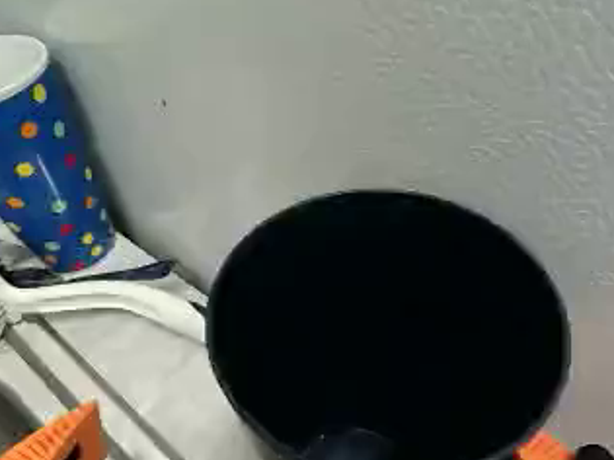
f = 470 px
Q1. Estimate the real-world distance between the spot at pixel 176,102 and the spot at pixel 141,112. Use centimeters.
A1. It's about 4.1 cm.

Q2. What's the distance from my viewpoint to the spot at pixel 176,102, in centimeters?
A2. 23.4 cm, roughly.

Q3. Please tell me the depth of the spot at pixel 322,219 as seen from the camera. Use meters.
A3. The camera is 0.145 m from the spot at pixel 322,219.

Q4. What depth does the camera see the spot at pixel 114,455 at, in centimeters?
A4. Roughly 25.2 cm.

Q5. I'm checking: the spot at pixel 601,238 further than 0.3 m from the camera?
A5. no

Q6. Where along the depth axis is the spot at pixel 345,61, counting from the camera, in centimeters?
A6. Looks like 15.3 cm.

